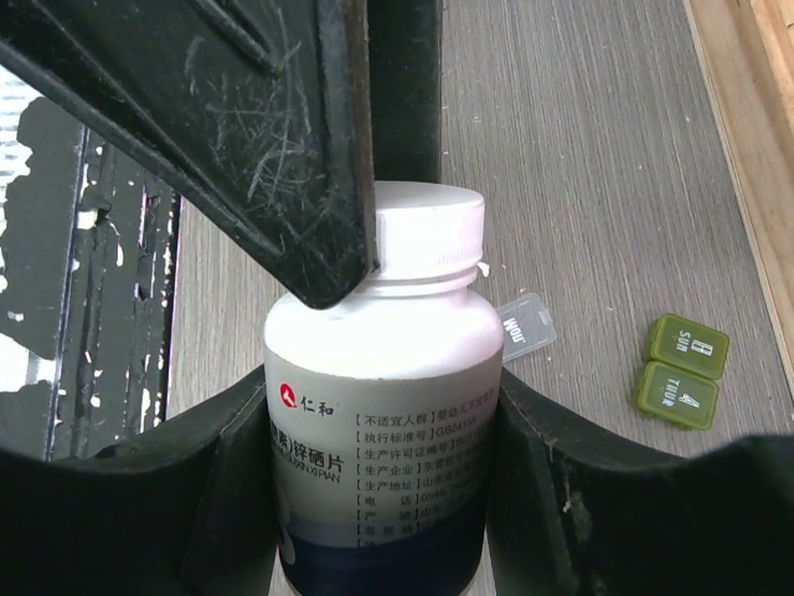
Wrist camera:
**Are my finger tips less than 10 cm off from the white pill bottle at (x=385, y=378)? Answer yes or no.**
Yes

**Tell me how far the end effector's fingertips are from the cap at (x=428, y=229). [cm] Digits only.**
7.0

